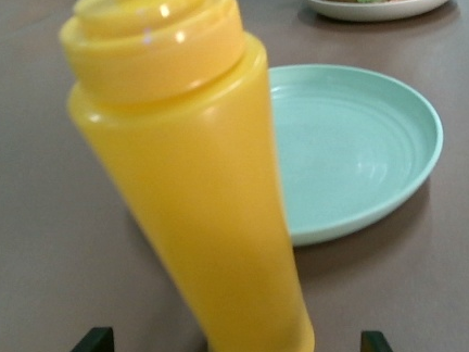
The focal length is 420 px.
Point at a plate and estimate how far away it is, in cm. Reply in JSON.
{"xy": [358, 136], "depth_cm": 29.5}
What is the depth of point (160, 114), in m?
0.084
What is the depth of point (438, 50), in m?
0.404
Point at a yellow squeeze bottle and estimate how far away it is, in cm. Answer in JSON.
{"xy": [170, 100], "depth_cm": 8.4}
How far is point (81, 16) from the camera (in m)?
0.082
